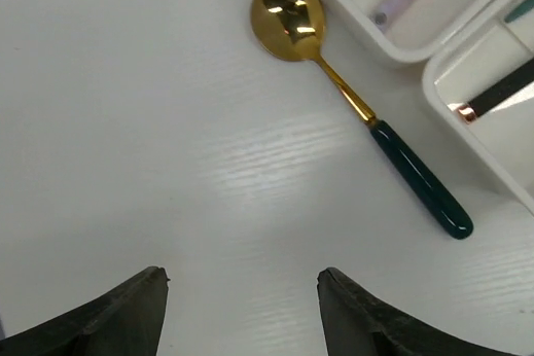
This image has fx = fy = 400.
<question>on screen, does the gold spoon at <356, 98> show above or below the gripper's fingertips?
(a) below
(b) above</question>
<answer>b</answer>
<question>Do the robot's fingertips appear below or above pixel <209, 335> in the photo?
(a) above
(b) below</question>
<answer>a</answer>
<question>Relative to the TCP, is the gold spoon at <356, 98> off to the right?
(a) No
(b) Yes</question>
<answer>b</answer>
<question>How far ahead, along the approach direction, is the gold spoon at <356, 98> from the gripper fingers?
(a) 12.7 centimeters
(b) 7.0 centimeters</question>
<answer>a</answer>
